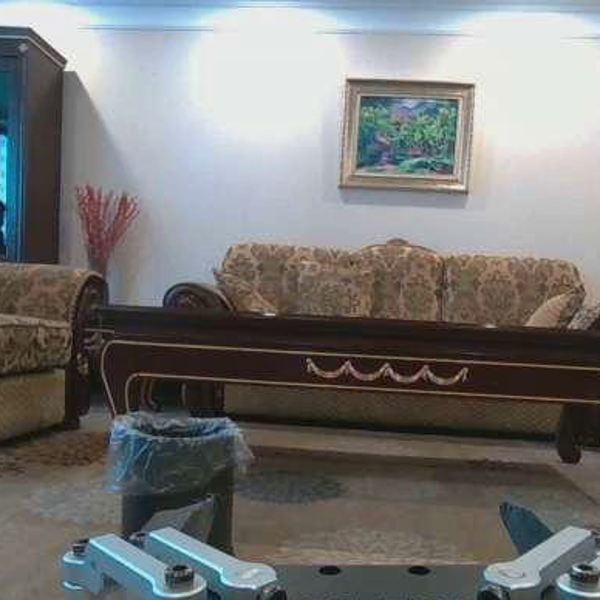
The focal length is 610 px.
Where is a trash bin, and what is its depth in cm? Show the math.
Location: (170, 463)
Endpoints: (107, 466), (232, 486)
Size in the image = sqrt((232 - 107)^2 + (486 - 466)^2) = 127 px
Real size ≈ 24.0 cm
Depth = focal length * real size / size in the image = 610 * 24.0 / 127 = 115.3 cm
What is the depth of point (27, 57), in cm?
344.8
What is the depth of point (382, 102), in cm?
371.3
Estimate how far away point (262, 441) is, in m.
2.497
